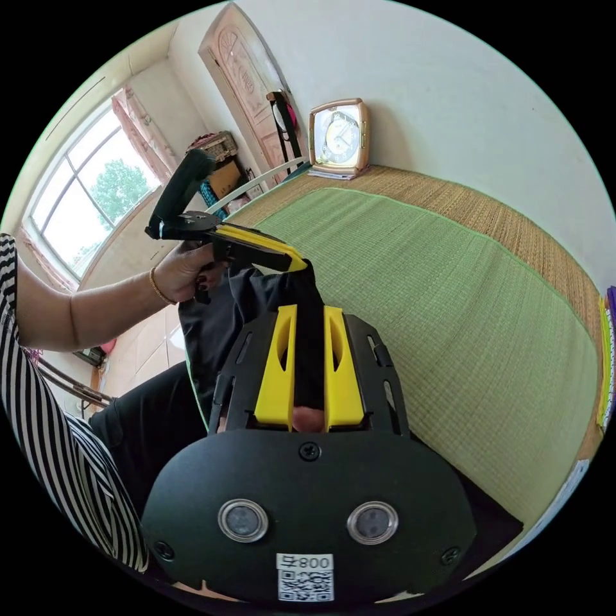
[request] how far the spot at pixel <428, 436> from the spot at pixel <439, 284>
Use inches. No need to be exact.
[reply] 10 in
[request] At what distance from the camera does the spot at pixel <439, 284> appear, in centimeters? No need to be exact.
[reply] 28 cm
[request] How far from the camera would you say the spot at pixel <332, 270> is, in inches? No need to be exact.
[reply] 15 in
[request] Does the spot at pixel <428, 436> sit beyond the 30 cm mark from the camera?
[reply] no
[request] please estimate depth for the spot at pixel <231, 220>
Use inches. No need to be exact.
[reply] 29 in
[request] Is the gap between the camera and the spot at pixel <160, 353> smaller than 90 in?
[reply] yes
